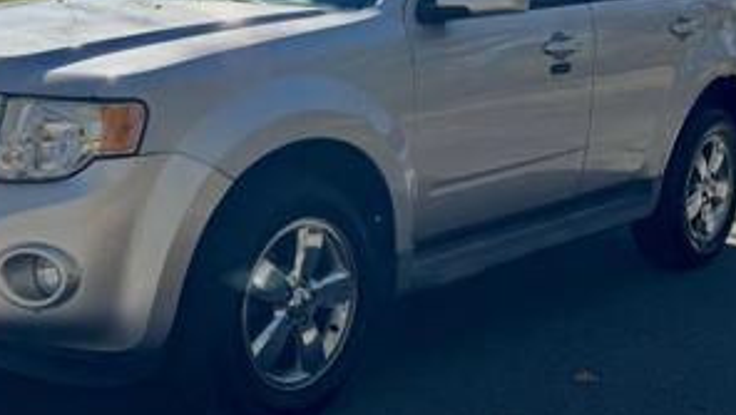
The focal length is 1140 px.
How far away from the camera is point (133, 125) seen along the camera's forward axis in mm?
3277

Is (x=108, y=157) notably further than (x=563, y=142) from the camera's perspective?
No

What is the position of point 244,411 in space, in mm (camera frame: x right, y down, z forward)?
(-402, 659, 3716)

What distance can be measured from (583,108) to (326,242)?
5.24 feet

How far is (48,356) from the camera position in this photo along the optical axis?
3385 millimetres

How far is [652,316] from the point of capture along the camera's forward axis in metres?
5.30

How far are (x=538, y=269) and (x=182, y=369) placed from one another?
2.85 m

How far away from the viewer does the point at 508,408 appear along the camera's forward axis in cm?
419

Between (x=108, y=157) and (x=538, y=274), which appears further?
(x=538, y=274)

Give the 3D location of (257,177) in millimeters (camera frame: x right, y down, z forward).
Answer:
(-359, -97, 3677)

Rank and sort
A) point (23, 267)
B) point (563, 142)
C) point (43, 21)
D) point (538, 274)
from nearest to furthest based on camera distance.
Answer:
point (23, 267)
point (43, 21)
point (563, 142)
point (538, 274)

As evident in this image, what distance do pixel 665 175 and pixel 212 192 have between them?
301 cm

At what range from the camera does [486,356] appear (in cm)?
470

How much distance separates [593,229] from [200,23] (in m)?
2.18

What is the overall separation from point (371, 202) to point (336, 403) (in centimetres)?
73

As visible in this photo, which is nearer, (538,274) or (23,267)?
(23,267)

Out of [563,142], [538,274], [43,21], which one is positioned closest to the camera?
[43,21]

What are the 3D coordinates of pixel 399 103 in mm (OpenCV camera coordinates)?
(107, -372, 4063)

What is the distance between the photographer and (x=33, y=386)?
413cm

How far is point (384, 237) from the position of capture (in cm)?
415

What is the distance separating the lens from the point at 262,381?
3724 millimetres

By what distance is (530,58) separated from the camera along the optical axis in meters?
4.61

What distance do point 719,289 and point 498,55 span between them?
6.68 ft
